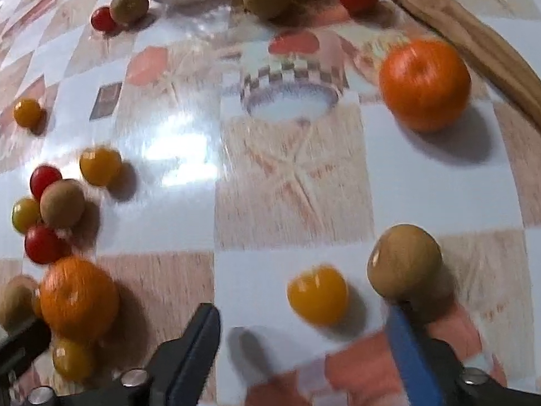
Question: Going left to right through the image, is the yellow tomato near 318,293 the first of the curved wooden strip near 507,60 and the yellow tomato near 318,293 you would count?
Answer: yes

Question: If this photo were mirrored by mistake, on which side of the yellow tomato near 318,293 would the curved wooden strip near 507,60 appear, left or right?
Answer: left

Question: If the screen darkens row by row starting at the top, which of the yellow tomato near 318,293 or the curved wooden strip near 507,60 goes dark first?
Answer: the curved wooden strip

